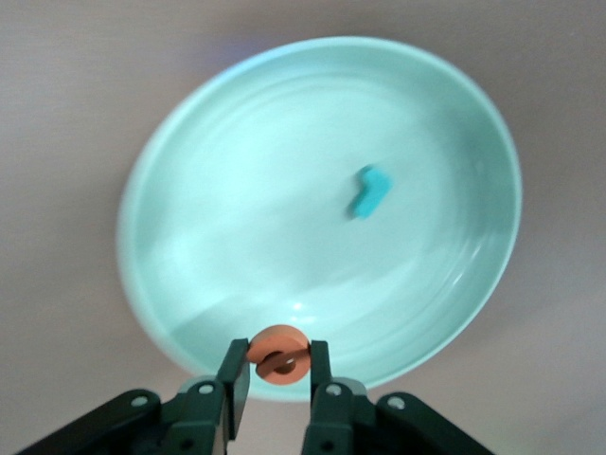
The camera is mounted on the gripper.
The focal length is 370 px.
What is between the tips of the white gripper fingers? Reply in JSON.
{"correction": "the gripper fingers are black, not white", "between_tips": "a round orange piece"}

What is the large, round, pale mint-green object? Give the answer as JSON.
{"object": "plate or shallow dish"}

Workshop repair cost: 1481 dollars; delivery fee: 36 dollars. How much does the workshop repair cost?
The workshop repair costs 1481 dollars.

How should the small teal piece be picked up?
Pinch its sides gently from above.

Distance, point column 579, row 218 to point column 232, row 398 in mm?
~234 millimeters

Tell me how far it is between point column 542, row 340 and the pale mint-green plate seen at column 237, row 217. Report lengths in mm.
~249 millimeters

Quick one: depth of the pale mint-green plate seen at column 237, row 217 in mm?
~187 millimeters

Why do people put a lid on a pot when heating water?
A lid traps heat and steam, so the water boils sooner.

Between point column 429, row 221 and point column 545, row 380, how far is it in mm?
~203 millimeters

